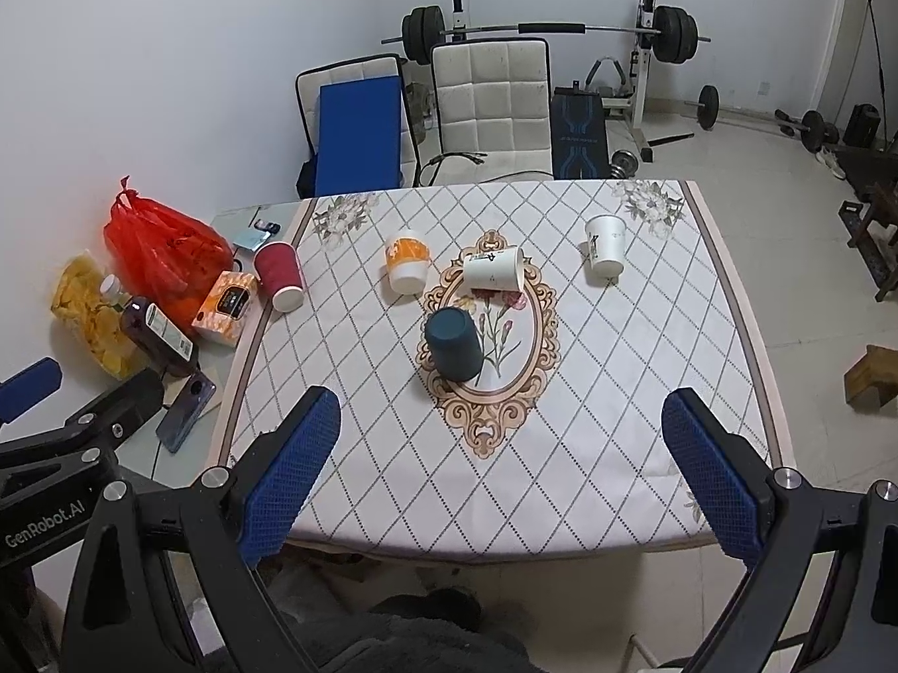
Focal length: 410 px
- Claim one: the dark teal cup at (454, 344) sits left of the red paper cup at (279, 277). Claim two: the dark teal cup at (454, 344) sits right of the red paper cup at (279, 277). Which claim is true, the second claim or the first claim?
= the second claim
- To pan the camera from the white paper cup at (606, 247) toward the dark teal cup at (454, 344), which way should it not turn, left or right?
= right
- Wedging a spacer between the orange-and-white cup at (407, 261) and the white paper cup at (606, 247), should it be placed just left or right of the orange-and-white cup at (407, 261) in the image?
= right
